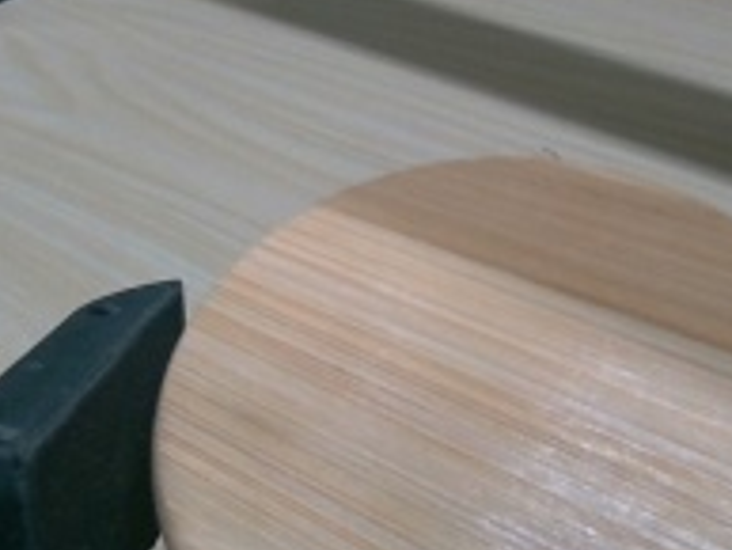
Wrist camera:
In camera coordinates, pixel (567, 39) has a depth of 28.6 centimetres.
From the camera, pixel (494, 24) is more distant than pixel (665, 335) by 22.2 centimetres.
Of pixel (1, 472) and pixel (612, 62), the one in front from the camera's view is pixel (1, 472).
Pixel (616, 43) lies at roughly 28.2 centimetres from the camera.
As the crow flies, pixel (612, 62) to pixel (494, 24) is 4.9 centimetres.
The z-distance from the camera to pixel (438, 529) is 6.7 centimetres.
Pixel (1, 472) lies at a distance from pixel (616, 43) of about 26.5 centimetres.
